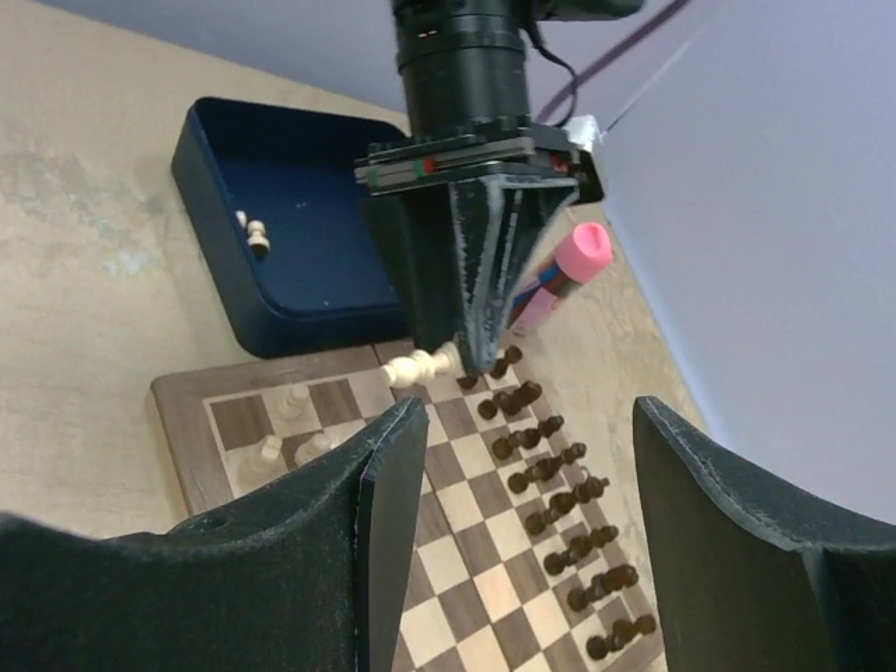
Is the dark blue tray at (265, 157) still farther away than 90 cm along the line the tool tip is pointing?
No.
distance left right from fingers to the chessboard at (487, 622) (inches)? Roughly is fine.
1 in left, approximately.
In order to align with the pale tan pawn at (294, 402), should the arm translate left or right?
Left!
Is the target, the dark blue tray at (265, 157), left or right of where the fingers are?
I'm going with left.
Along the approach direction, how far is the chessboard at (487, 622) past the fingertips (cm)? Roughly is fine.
About 2 cm.
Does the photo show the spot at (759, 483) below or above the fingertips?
In the photo, the spot at (759, 483) is below the fingertips.
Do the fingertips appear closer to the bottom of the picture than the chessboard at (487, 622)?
No.
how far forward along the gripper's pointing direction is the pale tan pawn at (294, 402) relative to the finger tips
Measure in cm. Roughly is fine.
13 cm along the approach axis.
